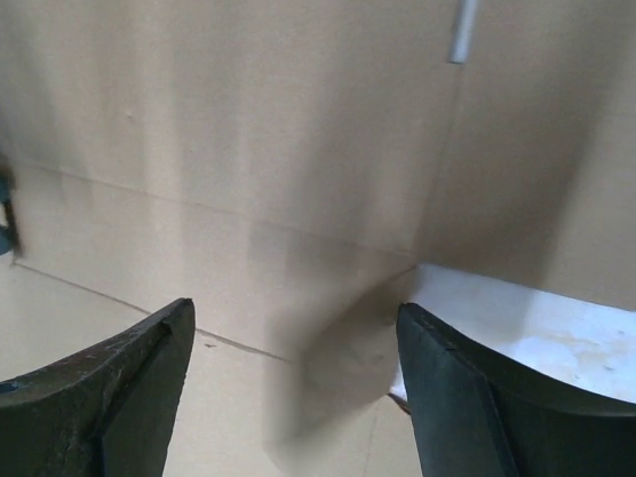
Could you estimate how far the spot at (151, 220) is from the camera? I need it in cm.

~18.8cm

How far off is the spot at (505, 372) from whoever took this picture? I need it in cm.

~8.8cm

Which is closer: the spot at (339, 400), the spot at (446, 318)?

the spot at (446, 318)

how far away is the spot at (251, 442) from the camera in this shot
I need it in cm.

~21.8cm

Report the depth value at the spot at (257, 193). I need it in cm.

~16.3cm

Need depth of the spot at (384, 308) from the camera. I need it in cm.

~16.0cm

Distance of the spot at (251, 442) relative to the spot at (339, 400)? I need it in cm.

~6.3cm

